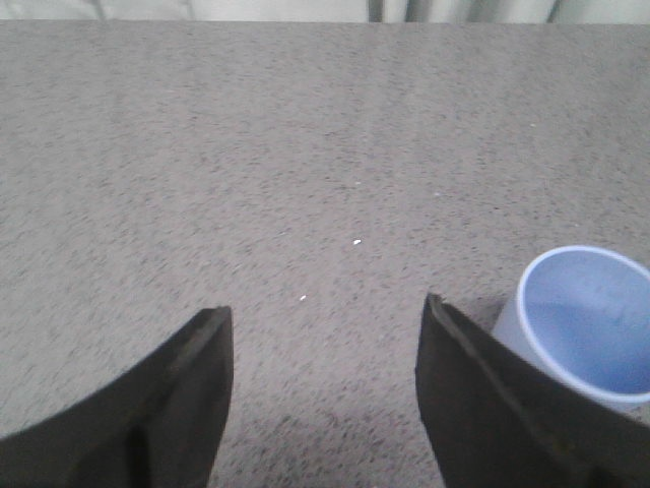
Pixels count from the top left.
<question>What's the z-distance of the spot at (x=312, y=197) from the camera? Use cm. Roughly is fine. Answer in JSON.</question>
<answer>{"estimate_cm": 40}</answer>
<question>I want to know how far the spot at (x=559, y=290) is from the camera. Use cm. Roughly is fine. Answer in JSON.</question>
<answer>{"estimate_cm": 28}</answer>
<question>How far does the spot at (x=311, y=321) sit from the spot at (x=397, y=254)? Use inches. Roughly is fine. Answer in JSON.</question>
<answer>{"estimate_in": 3}</answer>
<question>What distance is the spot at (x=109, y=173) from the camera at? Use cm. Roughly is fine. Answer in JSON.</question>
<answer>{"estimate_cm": 41}</answer>
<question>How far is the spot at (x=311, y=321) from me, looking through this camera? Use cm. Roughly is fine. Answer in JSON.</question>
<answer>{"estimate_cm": 34}</answer>
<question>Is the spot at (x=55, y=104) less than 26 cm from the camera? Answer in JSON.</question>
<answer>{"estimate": false}</answer>
